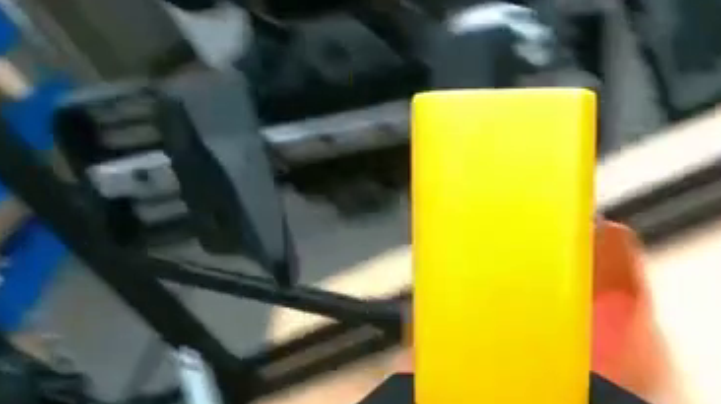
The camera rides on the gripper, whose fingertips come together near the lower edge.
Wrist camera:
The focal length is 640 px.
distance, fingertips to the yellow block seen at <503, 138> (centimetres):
4.6
